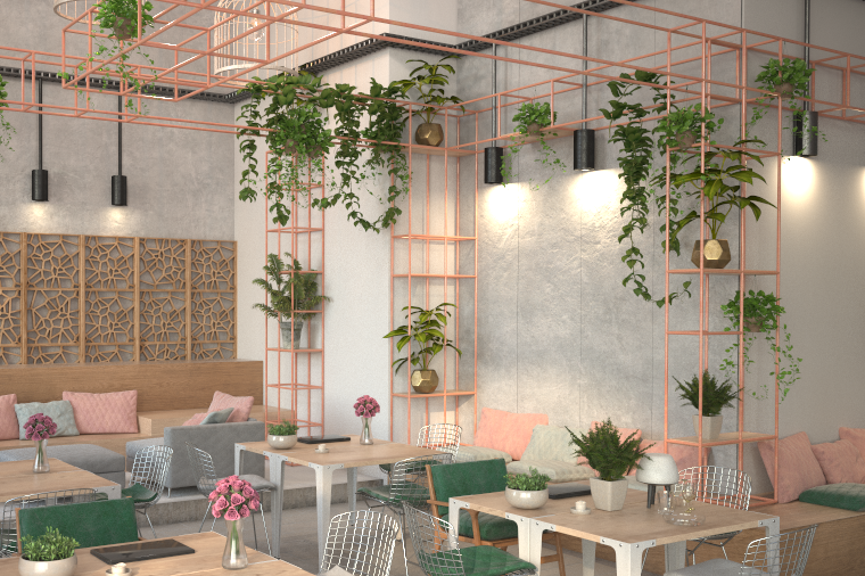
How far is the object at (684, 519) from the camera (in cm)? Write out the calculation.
Endpoints: (663, 518), (705, 520)
True span ≈ 22.4 cm
Span in pixels = √((705 - 663)² + (520 - 518)²) = 42 px
Focal length ≈ 1010 px
Depth = focal length · true span / span in pixels = 1010 · 22.4 / 42 = 538.7 cm
